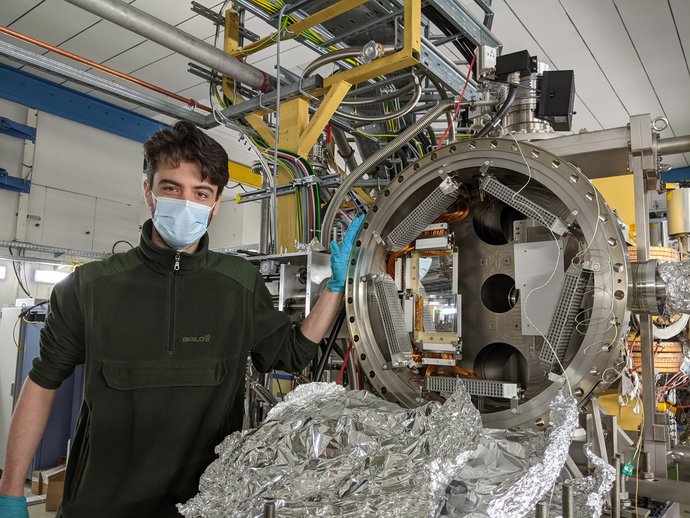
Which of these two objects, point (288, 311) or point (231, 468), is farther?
point (288, 311)

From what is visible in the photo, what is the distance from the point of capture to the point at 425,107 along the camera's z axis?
2309 millimetres

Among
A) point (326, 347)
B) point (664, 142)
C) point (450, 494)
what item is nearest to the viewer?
point (450, 494)

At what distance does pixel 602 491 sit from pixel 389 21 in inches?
58.6

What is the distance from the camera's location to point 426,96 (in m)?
2.26

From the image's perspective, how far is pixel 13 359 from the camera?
3713 millimetres

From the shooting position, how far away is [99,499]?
120 cm

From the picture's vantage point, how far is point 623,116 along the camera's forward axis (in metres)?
4.66

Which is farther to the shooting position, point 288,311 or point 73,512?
point 288,311

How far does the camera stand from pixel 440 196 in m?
1.33

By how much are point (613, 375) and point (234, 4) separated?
1.77 meters

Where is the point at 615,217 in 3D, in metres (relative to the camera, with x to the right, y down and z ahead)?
(0.56, -0.09, 1.07)

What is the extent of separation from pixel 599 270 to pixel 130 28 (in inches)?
65.5

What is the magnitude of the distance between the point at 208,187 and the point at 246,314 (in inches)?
13.6

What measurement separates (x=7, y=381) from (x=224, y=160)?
3.37 metres

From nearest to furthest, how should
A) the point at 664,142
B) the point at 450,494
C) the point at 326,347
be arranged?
the point at 450,494 → the point at 664,142 → the point at 326,347

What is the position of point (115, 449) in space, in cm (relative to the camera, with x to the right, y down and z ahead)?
(-54, 45, 123)

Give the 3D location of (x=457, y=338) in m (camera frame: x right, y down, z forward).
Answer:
(0.29, 0.21, 1.35)

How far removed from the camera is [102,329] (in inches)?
48.8

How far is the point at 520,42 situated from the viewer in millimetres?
3535

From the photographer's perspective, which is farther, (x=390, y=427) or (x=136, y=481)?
(x=136, y=481)

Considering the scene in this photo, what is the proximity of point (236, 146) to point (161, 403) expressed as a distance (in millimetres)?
4669

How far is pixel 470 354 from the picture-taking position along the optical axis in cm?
145
